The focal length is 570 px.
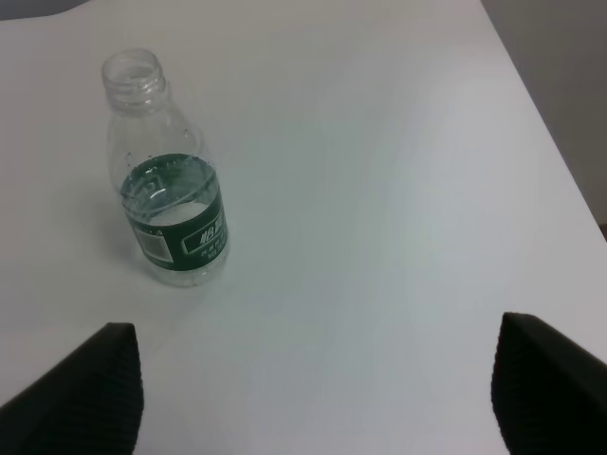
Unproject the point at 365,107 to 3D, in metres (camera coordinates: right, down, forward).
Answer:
(0.056, -0.107, 0.497)

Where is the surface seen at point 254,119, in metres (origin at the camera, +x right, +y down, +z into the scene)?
(-0.040, -0.095, 0.491)

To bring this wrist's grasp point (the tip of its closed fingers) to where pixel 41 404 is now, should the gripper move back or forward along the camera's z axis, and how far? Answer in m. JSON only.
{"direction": "back", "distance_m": 0.035}

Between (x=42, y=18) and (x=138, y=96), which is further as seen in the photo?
(x=42, y=18)

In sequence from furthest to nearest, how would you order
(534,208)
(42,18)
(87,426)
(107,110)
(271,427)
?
1. (42,18)
2. (107,110)
3. (534,208)
4. (271,427)
5. (87,426)

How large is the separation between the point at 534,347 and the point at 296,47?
1.606ft

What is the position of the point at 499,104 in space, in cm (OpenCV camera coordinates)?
(17.0, -10.9, 49.5)

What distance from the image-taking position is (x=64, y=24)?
1.902 feet

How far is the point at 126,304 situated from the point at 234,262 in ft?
0.25

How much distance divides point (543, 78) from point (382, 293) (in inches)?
22.14

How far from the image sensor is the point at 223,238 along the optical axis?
0.38 metres

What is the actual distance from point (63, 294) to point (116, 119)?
148mm

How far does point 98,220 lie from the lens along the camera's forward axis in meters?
0.43

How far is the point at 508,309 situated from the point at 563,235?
7.8cm

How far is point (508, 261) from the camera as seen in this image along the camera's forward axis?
39.8cm

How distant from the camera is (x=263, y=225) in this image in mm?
421

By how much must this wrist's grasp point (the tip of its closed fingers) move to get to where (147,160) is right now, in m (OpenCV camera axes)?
(-0.088, -0.069, 0.191)

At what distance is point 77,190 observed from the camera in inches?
17.53

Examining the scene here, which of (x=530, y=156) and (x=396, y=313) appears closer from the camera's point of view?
(x=396, y=313)

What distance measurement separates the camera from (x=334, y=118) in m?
0.49

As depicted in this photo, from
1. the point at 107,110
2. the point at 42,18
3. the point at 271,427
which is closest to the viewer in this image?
the point at 271,427

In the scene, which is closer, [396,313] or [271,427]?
[271,427]

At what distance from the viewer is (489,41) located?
0.55 metres

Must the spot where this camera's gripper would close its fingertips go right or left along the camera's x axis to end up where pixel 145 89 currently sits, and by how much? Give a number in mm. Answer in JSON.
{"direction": "left", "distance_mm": 81}

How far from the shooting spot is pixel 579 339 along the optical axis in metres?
0.36

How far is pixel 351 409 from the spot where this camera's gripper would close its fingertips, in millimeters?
231

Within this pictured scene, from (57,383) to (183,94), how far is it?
1.482 feet
